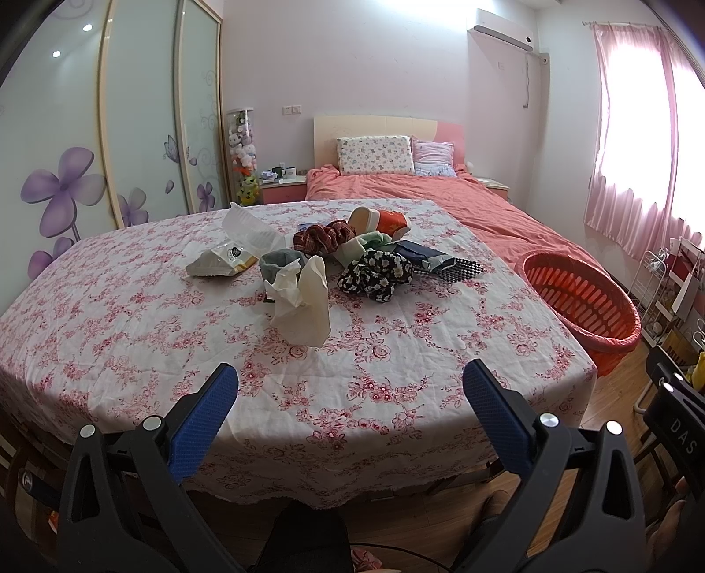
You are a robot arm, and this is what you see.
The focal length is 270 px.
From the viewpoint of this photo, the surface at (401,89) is 2.08 m away.
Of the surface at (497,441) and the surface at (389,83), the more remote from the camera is the surface at (389,83).
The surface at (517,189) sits 2.74 m from the camera.
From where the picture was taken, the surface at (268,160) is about 2.32 m away.
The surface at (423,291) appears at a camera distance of 0.33 m.
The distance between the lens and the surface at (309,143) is 2.29 m.
